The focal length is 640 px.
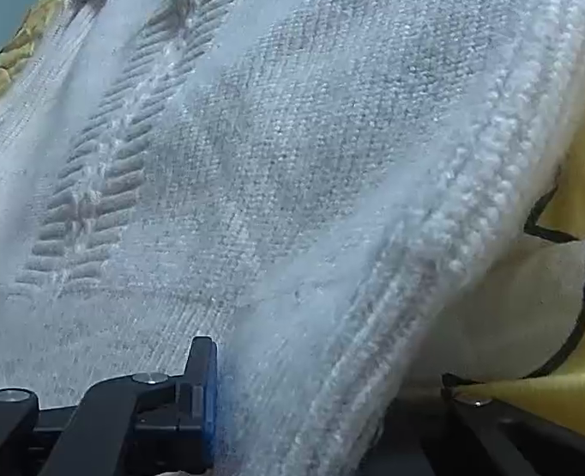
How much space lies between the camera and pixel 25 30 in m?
0.649

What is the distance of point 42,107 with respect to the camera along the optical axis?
38.6 cm

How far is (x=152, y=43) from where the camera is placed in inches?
12.96

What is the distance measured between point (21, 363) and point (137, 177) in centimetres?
9.1

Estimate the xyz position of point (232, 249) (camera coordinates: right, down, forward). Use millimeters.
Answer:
(-18, 3, 185)

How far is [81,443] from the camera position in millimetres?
76

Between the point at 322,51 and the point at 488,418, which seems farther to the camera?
the point at 322,51

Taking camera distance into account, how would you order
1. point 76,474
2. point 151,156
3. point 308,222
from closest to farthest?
point 76,474
point 308,222
point 151,156

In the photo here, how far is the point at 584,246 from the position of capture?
0.117m

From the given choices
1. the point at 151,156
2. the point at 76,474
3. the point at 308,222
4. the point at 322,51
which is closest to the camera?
the point at 76,474

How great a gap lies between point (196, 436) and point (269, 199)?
10.2cm

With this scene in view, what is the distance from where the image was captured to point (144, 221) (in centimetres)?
22.8

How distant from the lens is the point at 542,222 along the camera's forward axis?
0.412 ft

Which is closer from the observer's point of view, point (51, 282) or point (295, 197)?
point (295, 197)

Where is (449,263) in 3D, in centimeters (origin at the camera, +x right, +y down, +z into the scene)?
(2.2, 0.4, 8.7)

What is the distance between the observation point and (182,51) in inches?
11.64

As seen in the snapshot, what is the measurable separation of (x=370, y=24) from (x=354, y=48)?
0.033 feet

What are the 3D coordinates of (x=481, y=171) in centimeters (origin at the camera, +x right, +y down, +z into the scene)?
(2.7, -0.9, 8.9)

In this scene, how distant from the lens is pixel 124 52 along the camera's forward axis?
1.146 ft

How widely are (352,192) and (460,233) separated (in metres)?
0.078

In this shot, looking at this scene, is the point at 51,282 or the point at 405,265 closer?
the point at 405,265

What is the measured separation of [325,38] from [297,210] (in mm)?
65

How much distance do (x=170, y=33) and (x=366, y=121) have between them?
189mm
